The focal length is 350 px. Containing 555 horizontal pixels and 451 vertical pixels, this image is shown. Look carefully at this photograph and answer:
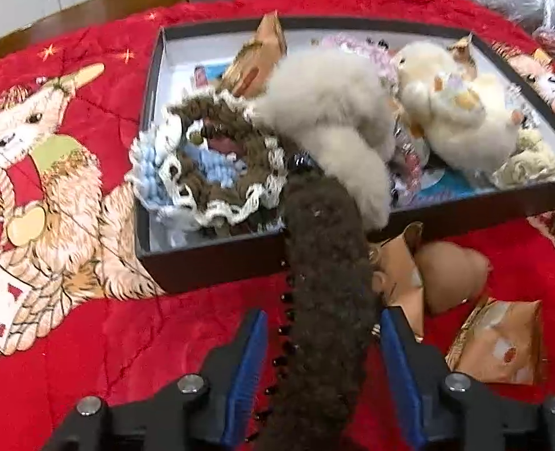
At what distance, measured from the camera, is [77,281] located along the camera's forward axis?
163 millimetres

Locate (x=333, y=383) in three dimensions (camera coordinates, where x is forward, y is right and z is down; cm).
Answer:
(9.3, 1.5, 4.6)

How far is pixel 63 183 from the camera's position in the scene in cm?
19.8

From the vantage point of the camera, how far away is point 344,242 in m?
0.11

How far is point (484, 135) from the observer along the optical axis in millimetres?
156

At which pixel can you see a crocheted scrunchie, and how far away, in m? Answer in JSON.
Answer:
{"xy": [214, 164], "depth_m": 0.153}

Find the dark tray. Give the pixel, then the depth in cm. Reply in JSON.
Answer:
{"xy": [220, 264], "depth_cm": 15.0}

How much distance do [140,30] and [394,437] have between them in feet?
1.33

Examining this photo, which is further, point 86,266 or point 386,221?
point 86,266

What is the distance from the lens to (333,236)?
0.11m

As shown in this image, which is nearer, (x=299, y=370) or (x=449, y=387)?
(x=449, y=387)

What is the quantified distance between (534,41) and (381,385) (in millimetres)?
521

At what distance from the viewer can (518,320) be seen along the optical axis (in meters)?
0.12

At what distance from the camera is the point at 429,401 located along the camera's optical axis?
68 millimetres

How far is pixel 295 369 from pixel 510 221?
0.592ft

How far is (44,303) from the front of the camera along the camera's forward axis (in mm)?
154

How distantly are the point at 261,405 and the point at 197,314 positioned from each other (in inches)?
2.04

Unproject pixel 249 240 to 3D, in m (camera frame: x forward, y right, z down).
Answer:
(0.138, -0.011, 0.006)

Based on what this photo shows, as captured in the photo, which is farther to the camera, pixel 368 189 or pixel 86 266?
pixel 86 266
